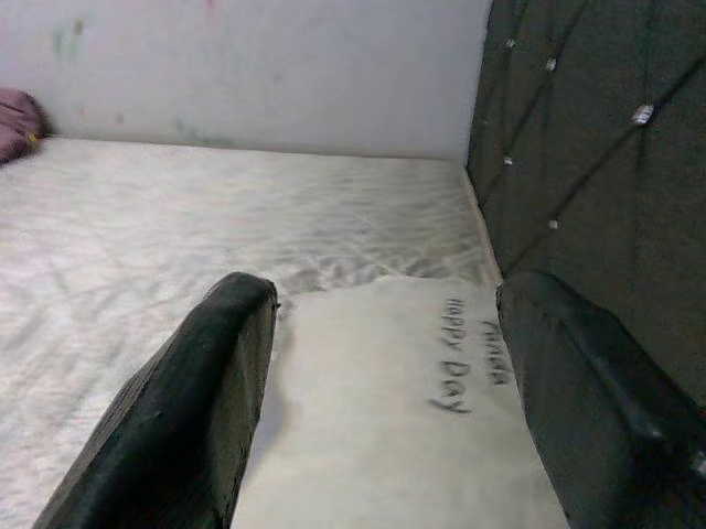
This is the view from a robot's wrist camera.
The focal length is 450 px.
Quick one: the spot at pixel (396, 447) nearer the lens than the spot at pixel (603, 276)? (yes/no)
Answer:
yes
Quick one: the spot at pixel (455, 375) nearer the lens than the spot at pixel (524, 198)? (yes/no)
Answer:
yes
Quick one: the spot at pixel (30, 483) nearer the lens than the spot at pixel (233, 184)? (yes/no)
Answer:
yes
